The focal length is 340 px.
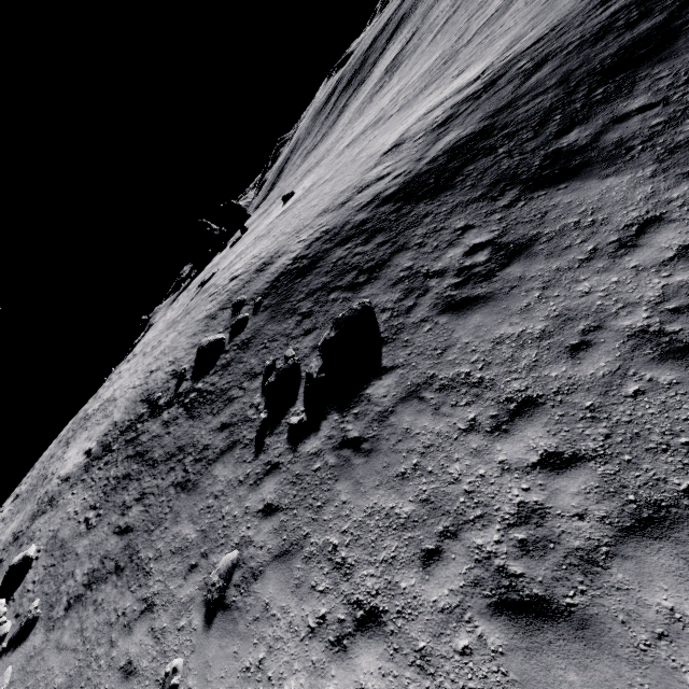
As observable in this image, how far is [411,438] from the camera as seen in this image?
6816 mm

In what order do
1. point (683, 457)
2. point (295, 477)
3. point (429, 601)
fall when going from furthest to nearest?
point (295, 477), point (429, 601), point (683, 457)

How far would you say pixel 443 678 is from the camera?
4.31m

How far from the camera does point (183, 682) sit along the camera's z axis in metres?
6.36

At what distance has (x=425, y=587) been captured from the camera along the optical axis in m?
5.06

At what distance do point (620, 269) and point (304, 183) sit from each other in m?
39.2

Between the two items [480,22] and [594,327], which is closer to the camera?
[594,327]

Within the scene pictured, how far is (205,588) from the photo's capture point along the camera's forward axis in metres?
7.48

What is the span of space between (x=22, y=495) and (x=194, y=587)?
2521 cm

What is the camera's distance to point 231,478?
935 cm

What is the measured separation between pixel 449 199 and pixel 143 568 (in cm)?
1398

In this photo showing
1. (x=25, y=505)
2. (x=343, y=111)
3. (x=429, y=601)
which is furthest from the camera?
(x=343, y=111)

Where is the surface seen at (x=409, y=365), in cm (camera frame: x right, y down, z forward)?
(152, 49, 806)

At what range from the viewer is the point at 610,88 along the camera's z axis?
9.13m

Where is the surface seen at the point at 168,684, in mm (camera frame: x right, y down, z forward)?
(-3297, 6362, 6453)

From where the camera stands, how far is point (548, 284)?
6957mm

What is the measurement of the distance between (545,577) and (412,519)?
2.02m

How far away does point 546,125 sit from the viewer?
1012cm

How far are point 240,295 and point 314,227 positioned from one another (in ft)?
17.5

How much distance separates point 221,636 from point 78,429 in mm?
24946

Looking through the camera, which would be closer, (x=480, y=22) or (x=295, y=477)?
(x=295, y=477)

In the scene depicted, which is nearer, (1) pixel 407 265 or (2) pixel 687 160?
(2) pixel 687 160

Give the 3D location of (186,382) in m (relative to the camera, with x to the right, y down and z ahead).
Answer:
(-7.14, 1.73, 15.59)
